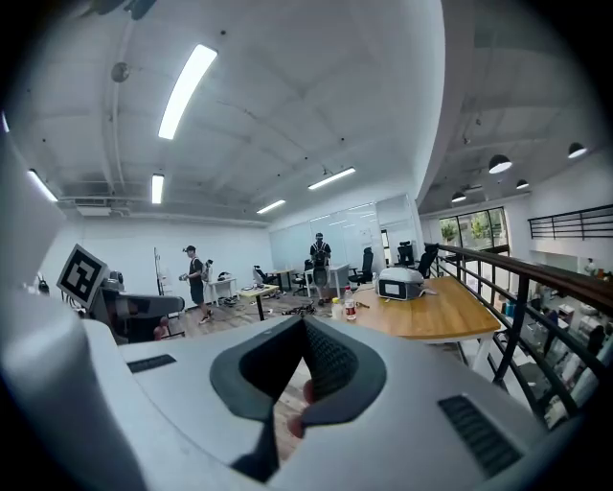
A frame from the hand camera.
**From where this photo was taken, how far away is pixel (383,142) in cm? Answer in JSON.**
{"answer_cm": 283}

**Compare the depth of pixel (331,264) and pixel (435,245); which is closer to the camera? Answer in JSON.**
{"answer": "pixel (435,245)"}

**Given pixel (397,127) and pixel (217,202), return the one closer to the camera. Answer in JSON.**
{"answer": "pixel (397,127)"}

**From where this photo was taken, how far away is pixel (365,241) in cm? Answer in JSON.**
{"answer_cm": 397}

